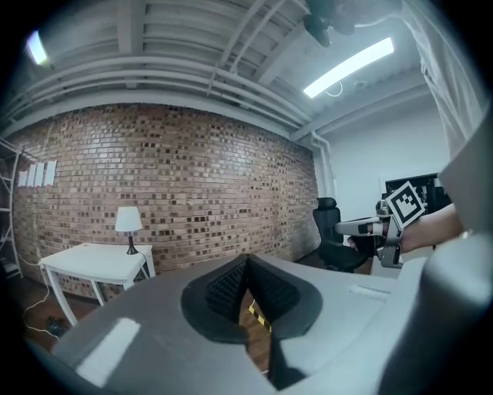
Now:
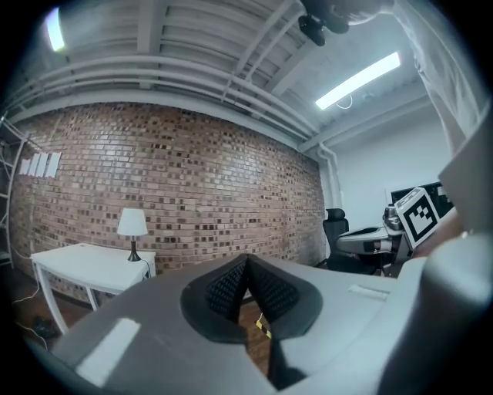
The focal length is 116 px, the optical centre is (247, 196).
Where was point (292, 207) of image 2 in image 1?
[283, 197]
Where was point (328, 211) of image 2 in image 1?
[319, 200]
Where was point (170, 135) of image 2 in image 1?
[158, 133]
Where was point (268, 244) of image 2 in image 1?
[259, 233]
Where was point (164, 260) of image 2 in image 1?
[160, 252]
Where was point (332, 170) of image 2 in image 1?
[325, 159]
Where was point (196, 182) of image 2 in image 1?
[185, 177]
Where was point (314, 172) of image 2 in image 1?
[307, 161]
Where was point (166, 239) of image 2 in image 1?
[160, 232]
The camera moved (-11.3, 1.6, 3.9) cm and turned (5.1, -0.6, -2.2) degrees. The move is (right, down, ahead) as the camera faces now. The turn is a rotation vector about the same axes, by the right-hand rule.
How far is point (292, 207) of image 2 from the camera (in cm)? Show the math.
Same point in image 1: (283, 197)
Lens distortion: small
Without the rotation = (283, 197) rotated by (-5.1, 0.6, 2.2) degrees = (284, 209)
Shift in x = 284 − 292 = -8 px, too small to triangulate
Estimated depth ≈ 179.5 cm
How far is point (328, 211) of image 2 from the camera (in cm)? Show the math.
Same point in image 1: (319, 200)
Lens distortion: too large to triangulate
Estimated depth ≈ 143.5 cm
